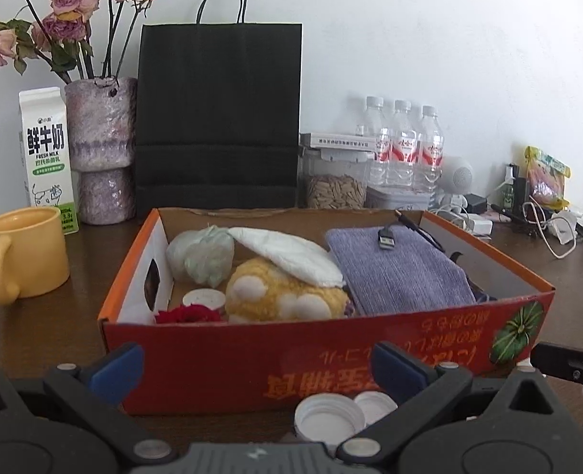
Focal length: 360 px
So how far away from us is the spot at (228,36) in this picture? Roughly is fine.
48 cm
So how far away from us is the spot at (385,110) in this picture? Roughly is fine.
64 cm
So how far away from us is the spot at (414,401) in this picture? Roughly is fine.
8 cm
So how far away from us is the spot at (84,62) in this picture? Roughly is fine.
46 cm
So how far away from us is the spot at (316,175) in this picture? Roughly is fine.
57 cm
